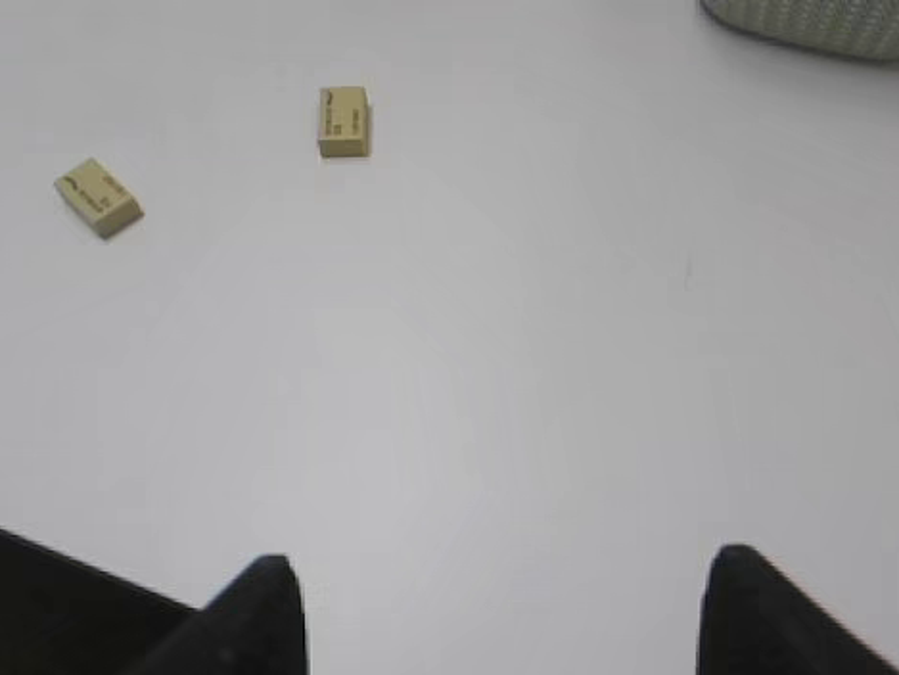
Distance from the fingertips to the yellow eraser at pixel (89,190): 14.2 inches.
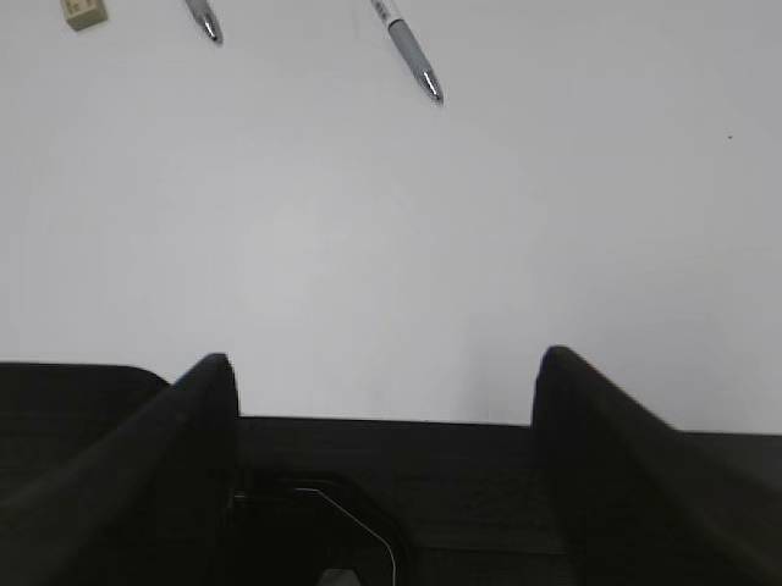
Distance from the fingertips to the pen at pixel (392,18): 11.5 inches.
